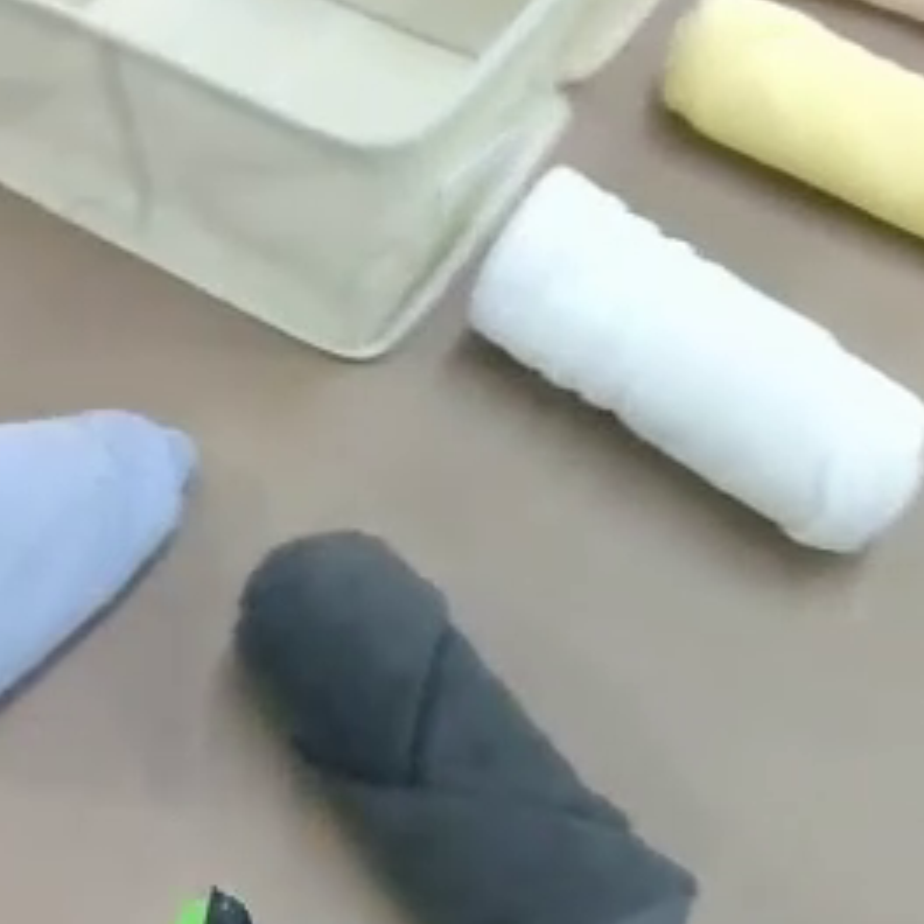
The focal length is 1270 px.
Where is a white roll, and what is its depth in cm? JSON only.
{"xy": [603, 302], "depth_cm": 53.6}
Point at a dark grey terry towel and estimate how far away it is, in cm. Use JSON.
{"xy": [533, 887], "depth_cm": 41.9}
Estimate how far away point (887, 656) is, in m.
0.558
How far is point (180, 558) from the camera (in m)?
0.527
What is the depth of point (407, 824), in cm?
43.1
